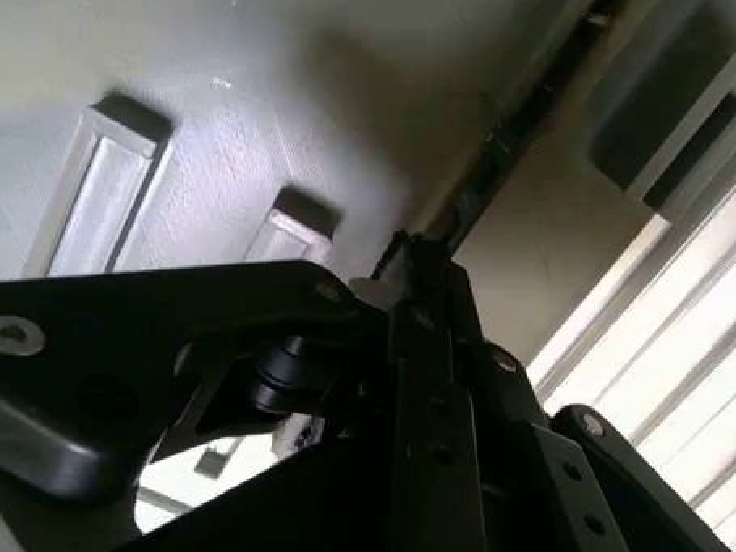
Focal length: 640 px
<question>Determine the additional camera distance of point x=727, y=180 over point x=241, y=420.
a: 1.7 cm b: 4.4 cm c: 2.8 cm d: 7.1 cm</question>
<answer>d</answer>
<question>distance from camera to point x=93, y=26?
a: 2.4 cm b: 15.3 cm c: 4.4 cm d: 8.2 cm</question>
<answer>b</answer>
<question>i need the depth for point x=285, y=23
a: 15.2 cm b: 9.5 cm</question>
<answer>a</answer>
<question>how far away is point x=332, y=305 from the camera in this shot
a: 11.0 cm b: 7.8 cm c: 21.9 cm d: 15.5 cm</question>
<answer>a</answer>
<question>Point x=93, y=26 to point x=285, y=23, how far?
a: 4.4 cm b: 2.2 cm c: 1.1 cm d: 8.9 cm</question>
<answer>a</answer>
